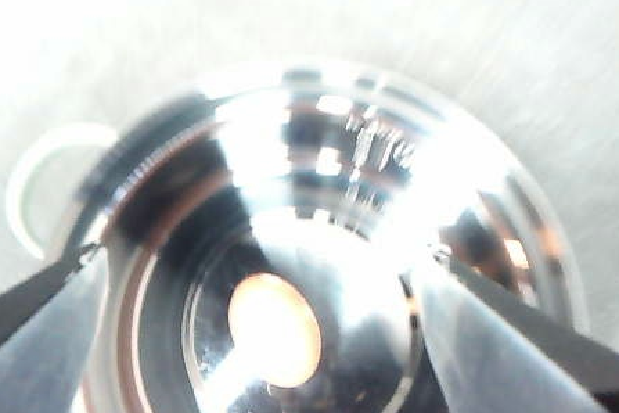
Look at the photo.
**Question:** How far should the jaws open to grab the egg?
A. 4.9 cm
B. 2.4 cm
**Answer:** A

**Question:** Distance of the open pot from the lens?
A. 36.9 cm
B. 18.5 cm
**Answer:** A

